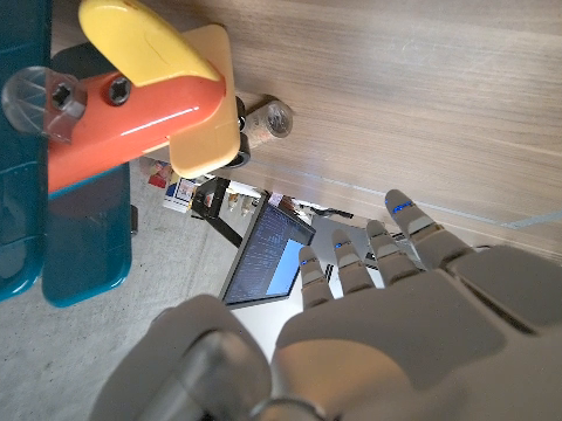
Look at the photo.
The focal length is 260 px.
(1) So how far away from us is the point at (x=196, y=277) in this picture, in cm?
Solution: 193.0 cm
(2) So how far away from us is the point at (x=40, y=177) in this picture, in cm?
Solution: 18.3 cm
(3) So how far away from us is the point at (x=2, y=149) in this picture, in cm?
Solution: 19.0 cm
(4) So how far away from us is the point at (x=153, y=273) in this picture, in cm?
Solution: 151.0 cm
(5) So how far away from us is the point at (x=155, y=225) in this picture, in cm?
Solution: 144.8 cm
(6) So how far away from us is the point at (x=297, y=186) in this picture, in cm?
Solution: 64.2 cm
